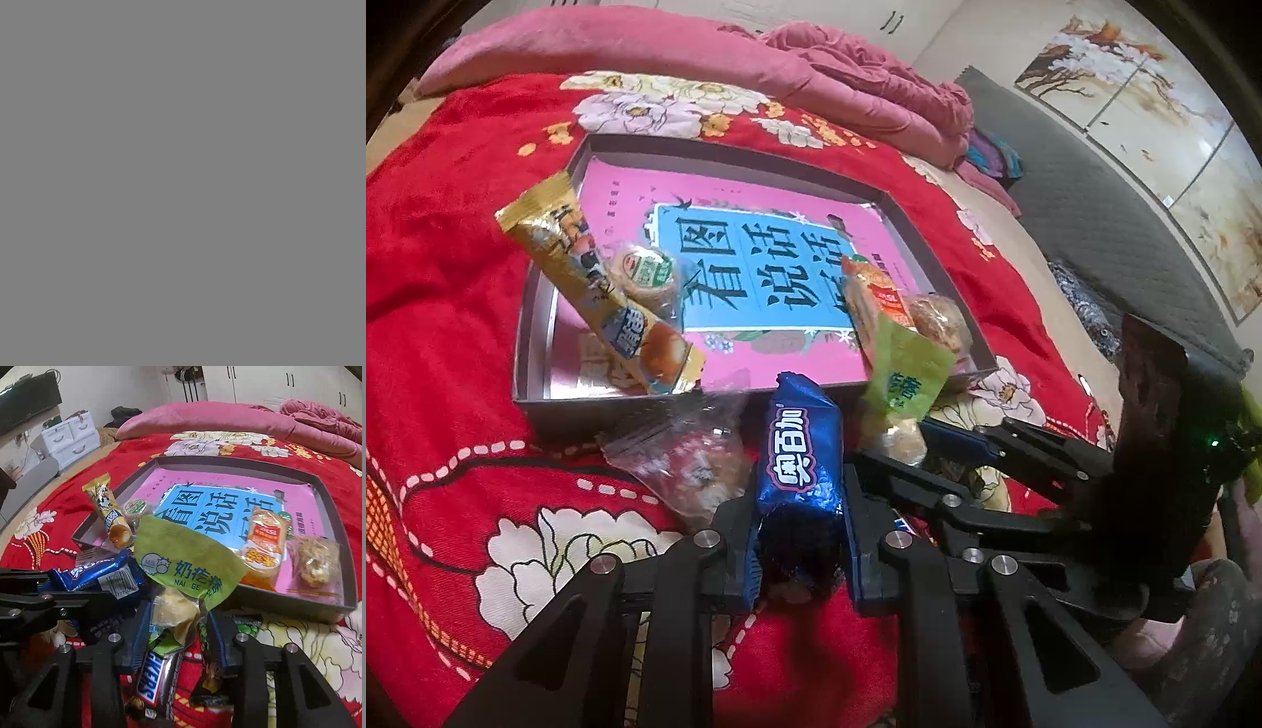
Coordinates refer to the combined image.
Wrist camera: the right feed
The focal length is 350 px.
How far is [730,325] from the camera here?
0.18 meters

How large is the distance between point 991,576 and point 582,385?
161mm

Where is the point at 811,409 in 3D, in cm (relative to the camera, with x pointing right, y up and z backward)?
(0.1, -0.9, -11.8)

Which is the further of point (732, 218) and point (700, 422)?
point (732, 218)

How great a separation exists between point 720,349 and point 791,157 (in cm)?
27.1

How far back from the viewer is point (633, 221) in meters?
0.19

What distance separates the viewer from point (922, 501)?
0.12m

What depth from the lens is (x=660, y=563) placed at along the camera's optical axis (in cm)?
6.8

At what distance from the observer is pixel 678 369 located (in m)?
0.14

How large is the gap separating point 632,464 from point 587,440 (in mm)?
34

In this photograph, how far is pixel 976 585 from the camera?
0.06m

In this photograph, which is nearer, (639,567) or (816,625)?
(639,567)

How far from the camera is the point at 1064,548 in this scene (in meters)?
0.09

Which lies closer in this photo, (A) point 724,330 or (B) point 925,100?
(A) point 724,330

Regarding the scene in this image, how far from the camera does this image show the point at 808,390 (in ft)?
0.41

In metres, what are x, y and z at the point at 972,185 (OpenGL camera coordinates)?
(0.649, 0.776, -1.080)

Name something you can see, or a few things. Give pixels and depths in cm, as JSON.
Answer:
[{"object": "tray", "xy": [535, 314], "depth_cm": 11.4}]
